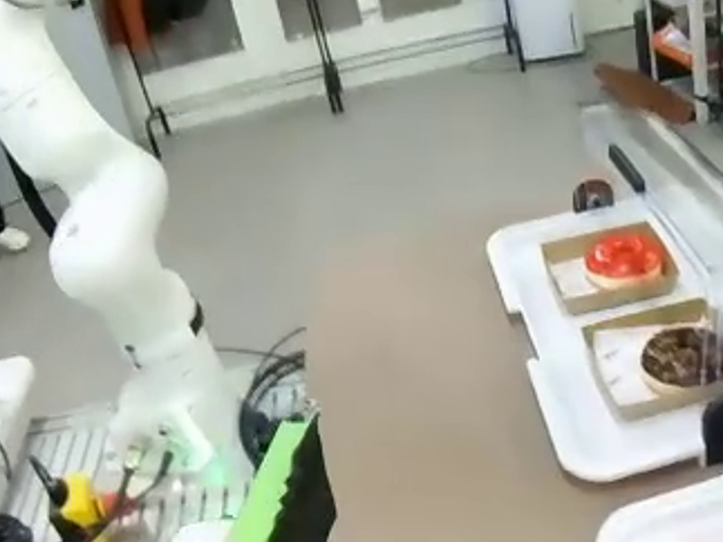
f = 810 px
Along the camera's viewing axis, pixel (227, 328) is 270cm out.
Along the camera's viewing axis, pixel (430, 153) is 349cm out.
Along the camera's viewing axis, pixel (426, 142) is 364cm out.
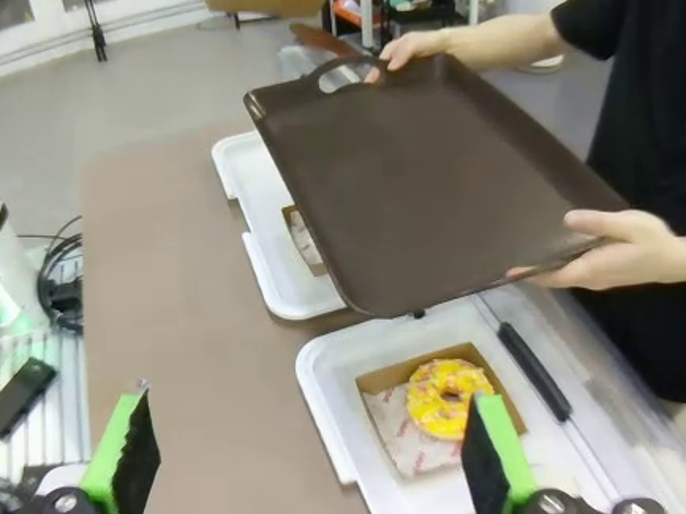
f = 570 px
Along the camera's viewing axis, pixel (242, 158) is 95cm out.
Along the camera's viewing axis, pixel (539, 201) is 56cm out.
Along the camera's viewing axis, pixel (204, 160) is 100cm out.
